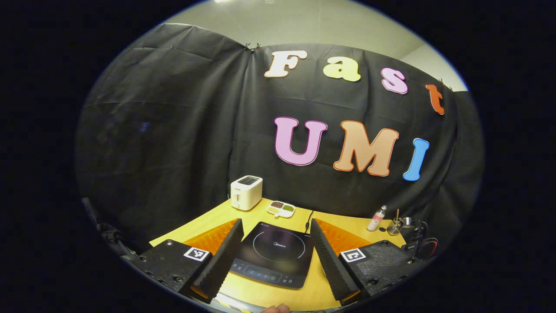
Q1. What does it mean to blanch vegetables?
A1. Boil briefly, then cool in ice water.

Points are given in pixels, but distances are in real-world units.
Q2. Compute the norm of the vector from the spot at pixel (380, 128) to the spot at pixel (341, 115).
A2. About 23.8 centimetres, straight-line.

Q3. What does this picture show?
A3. A fisheye view from a gripper shows a black cooktop and a few other items on a yellow table, in front of a black curtain with colourful letters.

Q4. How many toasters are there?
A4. There is one toaster.

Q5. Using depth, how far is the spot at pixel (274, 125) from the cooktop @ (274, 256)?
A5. It comes to 72.6 centimetres.

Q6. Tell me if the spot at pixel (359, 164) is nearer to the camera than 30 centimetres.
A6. no

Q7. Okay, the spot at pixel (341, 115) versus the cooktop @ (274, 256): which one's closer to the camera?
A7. That would be the cooktop @ (274, 256).

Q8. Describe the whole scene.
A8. Two gripper jaws with square markers reach over a yellow table that holds a black cooktop, a white toaster, a bottle and some smaller items. Behind it, a black curtain carries large colourful letters spelling "Fast UMI". The view is round, with dark corners from a fisheye lens.

